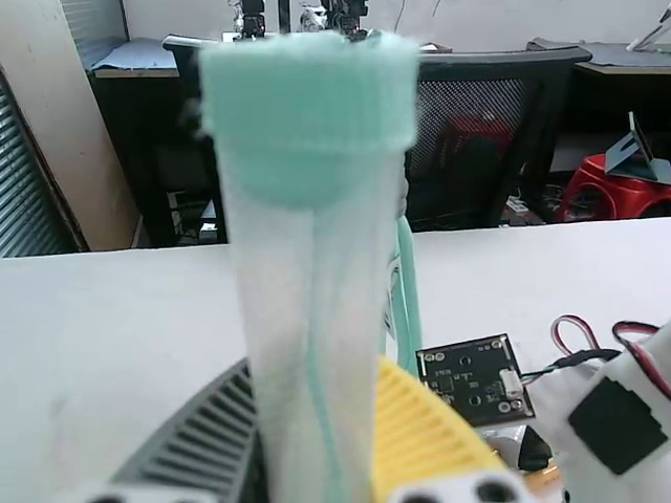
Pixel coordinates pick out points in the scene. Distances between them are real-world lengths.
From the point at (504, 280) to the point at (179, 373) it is 0.323 metres.
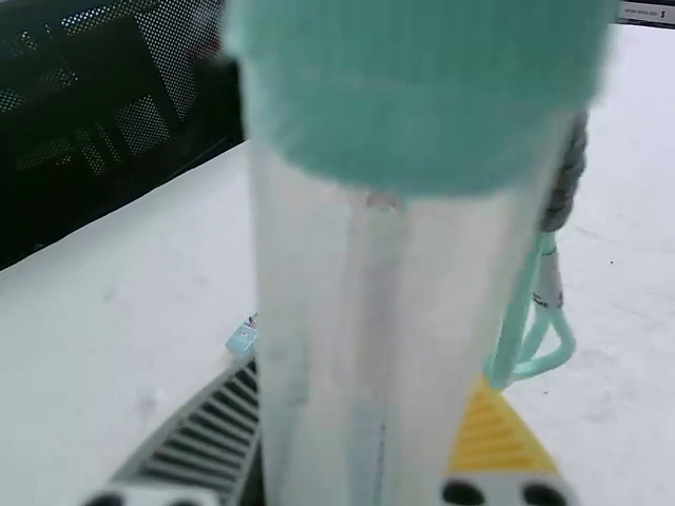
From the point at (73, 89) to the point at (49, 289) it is 0.249 metres.
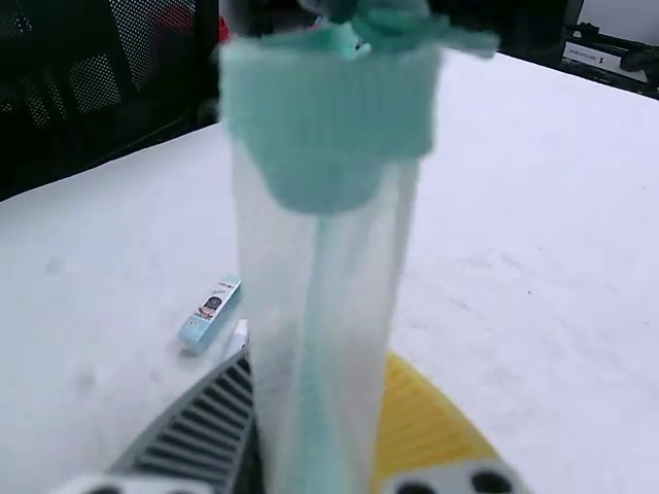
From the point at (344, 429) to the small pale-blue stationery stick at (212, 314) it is 0.182 metres.
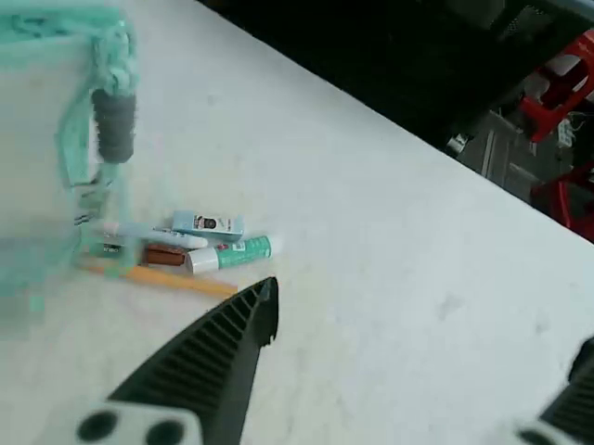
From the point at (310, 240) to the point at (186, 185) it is 0.132 metres.
